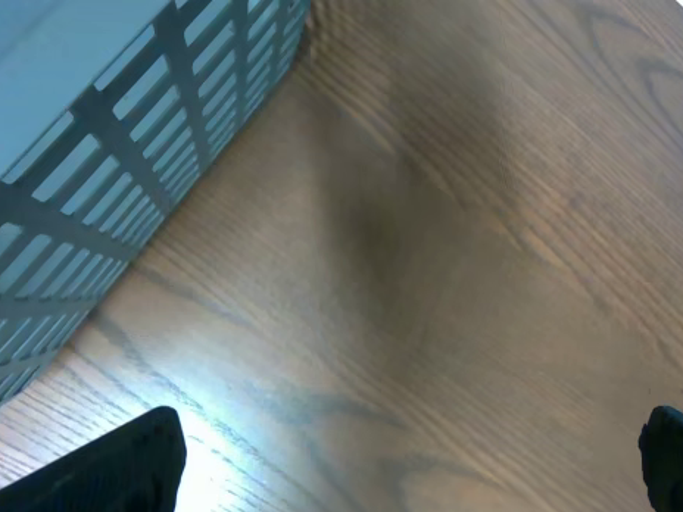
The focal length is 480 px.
Prompt: How far does the grey slatted basket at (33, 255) sit to either side of the jaws in m? Round it. Reply in plain English.
Response: Maybe 0.14 metres to the left.

Prompt: Tell me the along-axis distance from the gripper's tips to the grey slatted basket. [m] Round it. Reply in plain English.
Response: Approximately 0.09 metres.

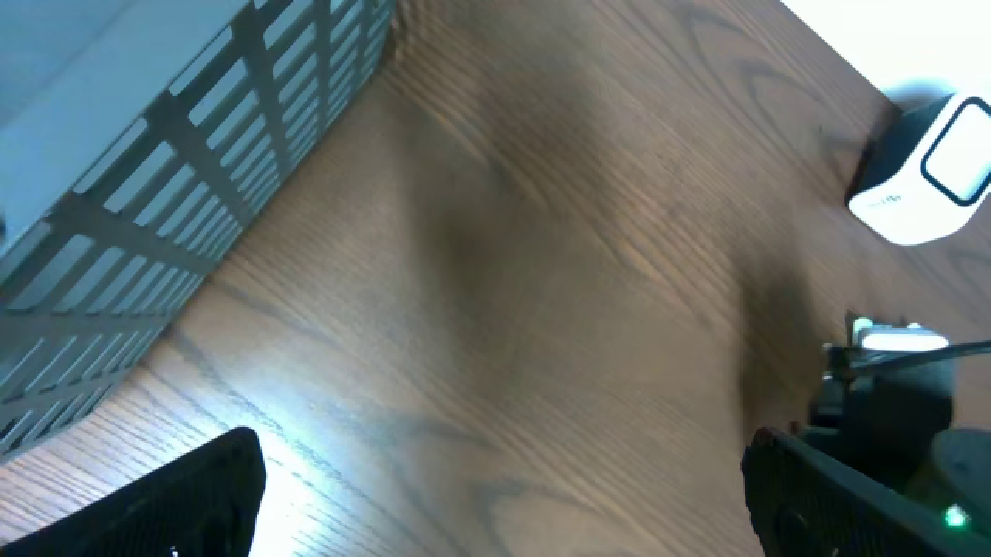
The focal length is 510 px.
Prompt: How far does the grey slatted basket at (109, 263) sit to either side of the jaws in m? Round it. Reply in plain English.
Response: Maybe 0.14 metres to the left.

Prompt: Tell me the along-axis distance from the gripper's tips to the grey slatted basket. [m] Round it. Reply in plain English.
Response: Approximately 0.10 metres.

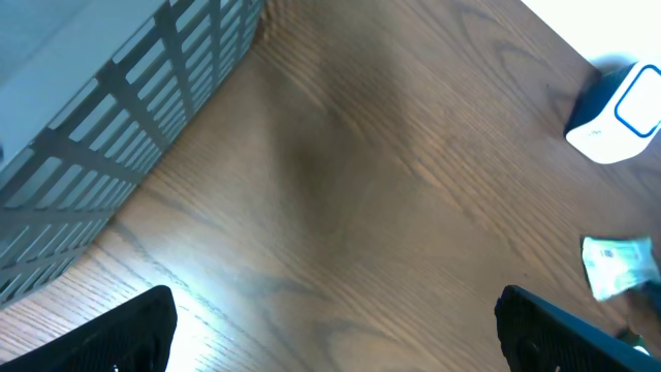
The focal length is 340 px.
Prompt: How far does the grey slatted basket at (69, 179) sit to either side of the jaws in m? Round it. Reply in plain English.
Response: Maybe 0.14 metres to the left.

Prompt: Tell me the along-axis distance from the gripper's tips to the grey slatted basket. [m] Round it. Reply in plain English.
Response: Approximately 0.09 metres.

